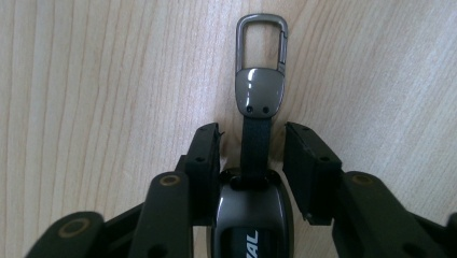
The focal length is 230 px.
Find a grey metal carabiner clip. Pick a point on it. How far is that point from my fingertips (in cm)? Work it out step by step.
Where the fingertips would meet: pixel (248, 144), depth ~ 11.4 cm
Grey metal carabiner clip: pixel (259, 82), depth ~ 8.4 cm
Forward = object depth - fingertip depth = 8.4 - 11.4 = -3.0 cm
Right of the fingertips ~ 0.1 cm
Down from the fingertips ~ -2.4 cm
Straight-line distance = sqrt(forward**2 + right**2 + down**2) = sqrt((-3.0)**2 + 0.1**2 + (-2.4)**2) = 3.8 cm
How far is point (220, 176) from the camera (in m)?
0.092
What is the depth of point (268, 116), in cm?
8.6
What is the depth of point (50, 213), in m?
0.135
